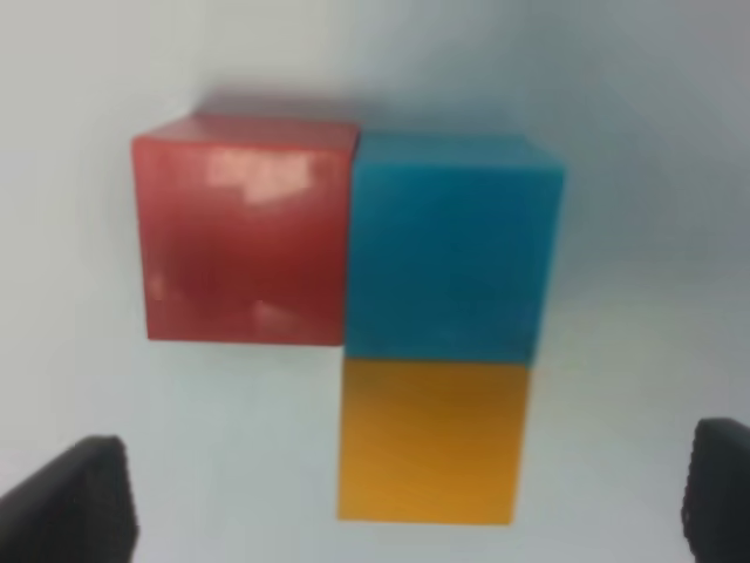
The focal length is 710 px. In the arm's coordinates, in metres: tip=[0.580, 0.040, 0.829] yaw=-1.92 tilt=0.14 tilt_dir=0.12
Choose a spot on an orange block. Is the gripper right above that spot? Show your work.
Orange block: at (434, 431)
Where the gripper would land: (393, 400)
Gap right in the image ~ 0.008 m
Gap up in the image ~ -0.007 m
Image right, in the arm's axes = (cos(yaw), sin(yaw)) = (cos(-1.92), sin(-1.92)) = (-0.342, -0.940)
Image up, in the arm's axes = (-sin(yaw), cos(yaw)) = (0.940, -0.342)
Move = gap right * image right + gap up * image up = 0.008 * (-0.342, -0.940) + (-0.007) * (0.940, -0.342) = (-0.009, -0.005) m
Target = tip + move = (0.580, 0.040) + (-0.009, -0.005) = (0.571, 0.035) m
Distance to move = sqrt((-0.009)**2 + (-0.005)**2) = 0.010 m
Lined up (within 0.02 m)? 0.010 < 0.02, so yes
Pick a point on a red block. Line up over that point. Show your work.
Red block: at (243, 196)
Where the gripper would land: (393, 400)
Gap right in the image ~ -0.029 m
Gap up in the image ~ 0.041 m
Image right, in the arm's axes = (cos(yaw), sin(yaw)) = (cos(-1.92), sin(-1.92)) = (-0.342, -0.940)
Image up, in the arm's axes = (-sin(yaw), cos(yaw)) = (0.940, -0.342)
Move = gap right * image right + gap up * image up = -0.029 * (-0.342, -0.940) + 0.041 * (0.940, -0.342) = (0.048, 0.013) m
Target = tip + move = (0.580, 0.040) + (0.048, 0.013) = (0.628, 0.053) m
Distance to move = sqrt(0.048**2 + 0.013**2) = 0.050 m
Lined up before moving (within 0.02 m)? 0.050 >= 0.02, so no
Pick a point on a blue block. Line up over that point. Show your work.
Blue block: at (454, 214)
Where the gripper would land: (393, 400)
Gap right in the image ~ 0.010 m
Gap up in the image ~ 0.039 m
Image right, in the arm's axes = (cos(yaw), sin(yaw)) = (cos(-1.92), sin(-1.92)) = (-0.342, -0.940)
Image up, in the arm's axes = (-sin(yaw), cos(yaw)) = (0.940, -0.342)
Move = gap right * image right + gap up * image up = 0.010 * (-0.342, -0.940) + 0.039 * (0.940, -0.342) = (0.033, -0.023) m
Target = tip + move = (0.580, 0.040) + (0.033, -0.023) = (0.613, 0.017) m
Distance to move = sqrt(0.033**2 + (-0.023)**2) = 0.040 m
Lined up before moving (within 0.02 m)? 0.040 >= 0.02, so no
